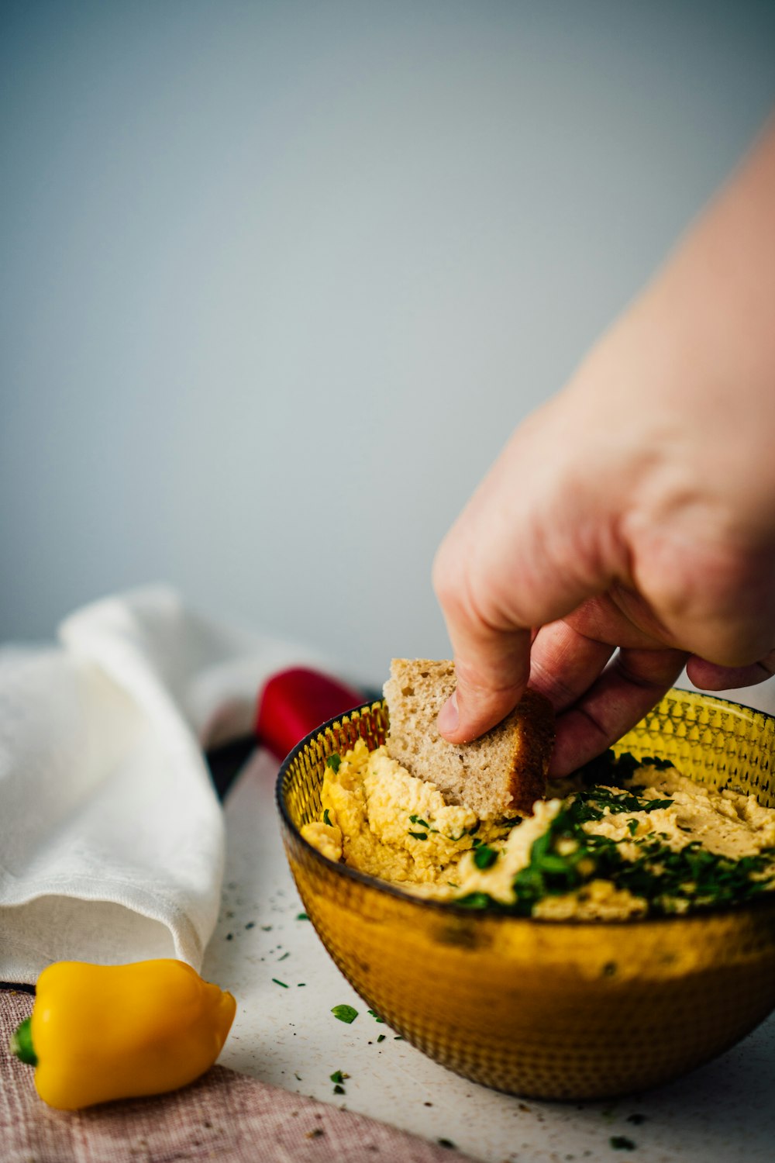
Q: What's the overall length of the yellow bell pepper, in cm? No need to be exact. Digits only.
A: 6
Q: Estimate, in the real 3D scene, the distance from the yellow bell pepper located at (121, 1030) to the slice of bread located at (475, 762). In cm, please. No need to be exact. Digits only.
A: 13
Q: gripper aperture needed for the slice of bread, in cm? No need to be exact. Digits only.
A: 4
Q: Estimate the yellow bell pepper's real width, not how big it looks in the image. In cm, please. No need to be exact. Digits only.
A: 4
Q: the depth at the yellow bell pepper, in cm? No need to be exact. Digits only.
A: 38
